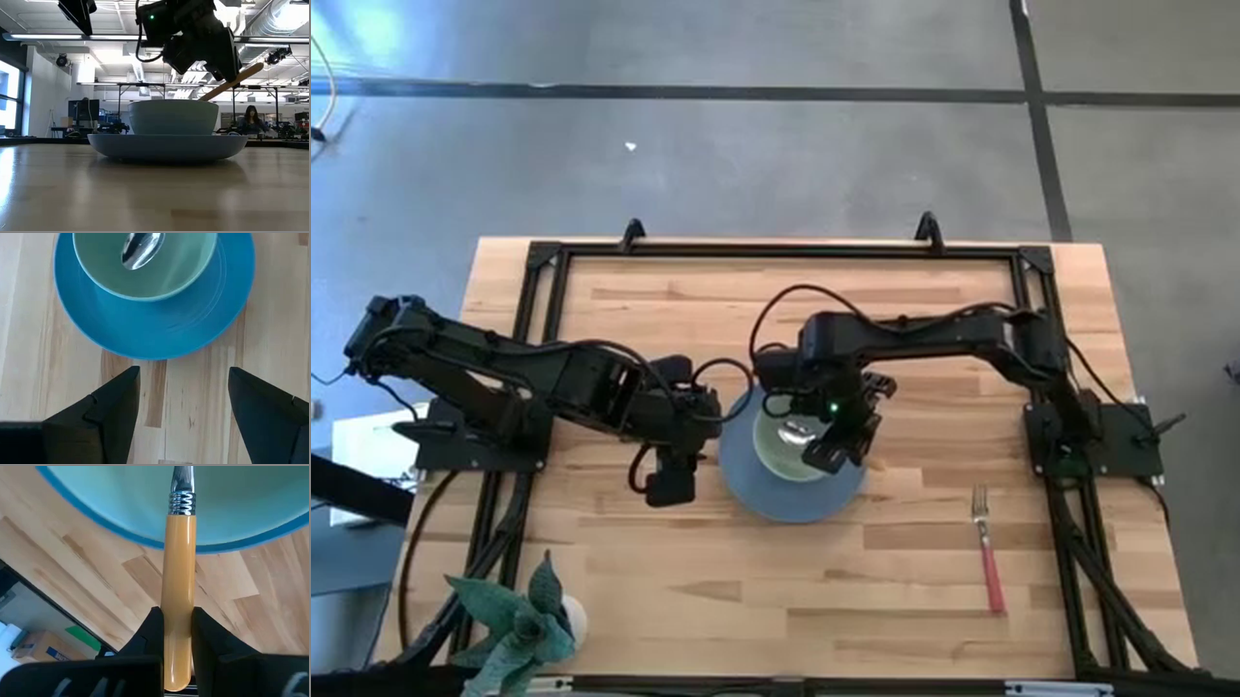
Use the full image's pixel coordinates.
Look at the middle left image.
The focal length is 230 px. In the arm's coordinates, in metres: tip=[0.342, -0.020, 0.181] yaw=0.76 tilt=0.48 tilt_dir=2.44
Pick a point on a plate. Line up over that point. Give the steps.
Plate: at (152, 329)
Going straight down, the gripper lands at: (184, 371)
Error right in the image ≈ -0.041 m
Error up in the image ≈ 0.054 m
Image right, in the arm's axes = (cos(yaw), sin(yaw)) = (cos(0.76), sin(0.76)) = (0.725, 0.689)
Image up, in the arm's axes = (-sin(yaw), cos(yaw)) = (-0.689, 0.725)
Move = error right × image right + error up × image up = -0.041 × (0.725, 0.689) + 0.054 × (-0.689, 0.725) = (-0.067, 0.011) m
Target = tip + move = (0.342, -0.020) + (-0.067, 0.011) = (0.275, -0.009) m
Distance to move = √((-0.067)² + 0.011²) = 0.068 m
Lined up before moving (within 0.02 m)? 0.068 ≥ 0.02, so no
